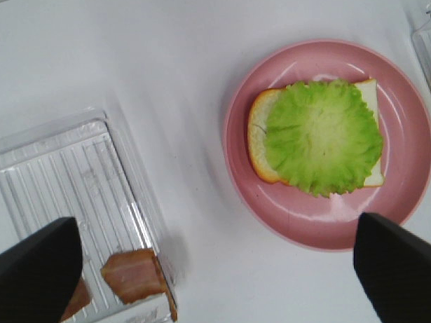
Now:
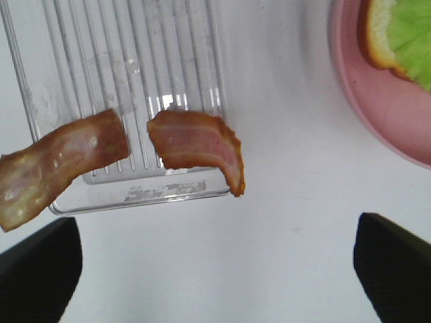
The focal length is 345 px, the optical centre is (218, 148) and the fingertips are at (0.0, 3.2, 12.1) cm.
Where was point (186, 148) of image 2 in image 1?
[138, 282]
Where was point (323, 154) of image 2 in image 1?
[252, 257]
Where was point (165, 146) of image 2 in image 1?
[120, 285]
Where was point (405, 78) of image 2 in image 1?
[291, 186]
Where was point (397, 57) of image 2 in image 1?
[278, 173]
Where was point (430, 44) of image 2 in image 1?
[299, 159]
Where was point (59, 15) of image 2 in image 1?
[17, 201]
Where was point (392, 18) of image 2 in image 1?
[266, 147]
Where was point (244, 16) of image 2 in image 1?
[162, 166]
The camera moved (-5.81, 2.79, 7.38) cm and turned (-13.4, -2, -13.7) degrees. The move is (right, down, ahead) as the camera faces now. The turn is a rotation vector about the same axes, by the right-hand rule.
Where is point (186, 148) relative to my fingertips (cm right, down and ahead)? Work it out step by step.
Match in image 1: (138, 282)
Lens distortion: small
Without the rotation = (138, 282) rotated by (13.4, 2, 13.7) degrees = (136, 176)
Parallax in x = 136 - 186 = -50 px
Pixels from centre = 136 - 218 = -82 px
Depth = (focal length * move right - pixels from centre * move ahead) / parallax = (345 * (-5.81) - (-82) * 7.38) / (-50) = (-2004.45 - (-605.16)) / (-50) = -1399.29 / (-50) = 28.0 cm
Right of the camera = (x - centre x) * depth / focal length = (186 - 218) * 28.0 / 345 = -2.6 cm
Down from the camera = (y - centre y) * depth / focal length = (148 - 148) * 28.0 / 345 = 0.0 cm
Offset = (right, down, depth) - fingertips = (-2.6, 0.0, 28.0) - (0.0, 3.2, 12.1) = (-2.6, -3.2, 15.9) cm
Is that point where the fingertips would close? no
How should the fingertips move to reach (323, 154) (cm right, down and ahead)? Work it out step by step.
Match in image 1: (252, 257)
Lens distortion: small
Without the rotation = (252, 257) rotated by (13.4, 2, 13.7) degrees = (246, 180)
Parallax in x = 246 - 323 = -77 px
Pixels from centre = 246 - 218 = 28 px
Depth = (focal length * move right - pixels from centre * move ahead) / parallax = (345 * (-5.81) - 28 * 7.38) / (-77) = (-2004.45 - 206.64) / (-77) = -2211.09 / (-77) = 28.7 cm
Right of the camera = (x - centre x) * depth / focal length = (323 - 218) * 28.7 / 345 = 8.7 cm
Down from the camera = (y - centre y) * depth / focal length = (154 - 148) * 28.7 / 345 = 0.5 cm
Offset = (right, down, depth) - fingertips = (8.7, 0.5, 28.7) - (0.0, 3.2, 12.1) = (8.7, -2.7, 16.6) cm
Is that point where the fingertips would close? no
